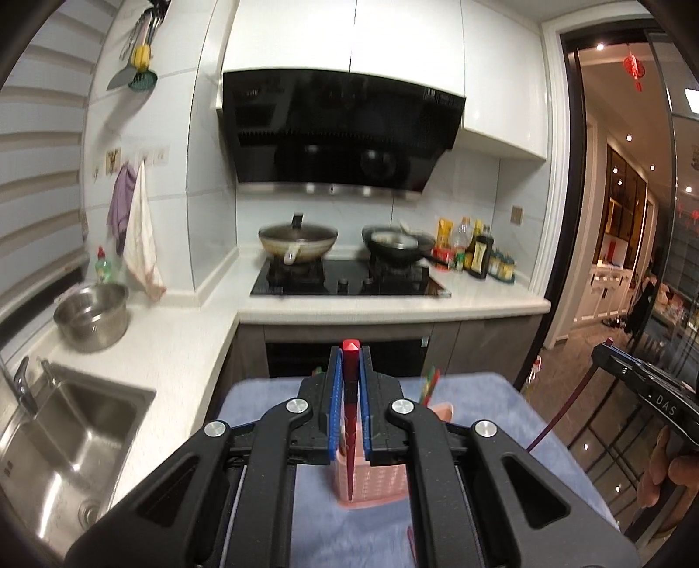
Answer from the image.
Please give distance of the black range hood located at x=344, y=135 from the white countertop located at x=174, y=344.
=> Around 93.1 cm
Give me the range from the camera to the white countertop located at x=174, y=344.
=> Around 58.5 cm
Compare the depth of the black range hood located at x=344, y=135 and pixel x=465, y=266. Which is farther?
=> Pixel x=465, y=266
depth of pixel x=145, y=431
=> Around 32.7 cm
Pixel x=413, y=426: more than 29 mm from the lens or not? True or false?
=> True
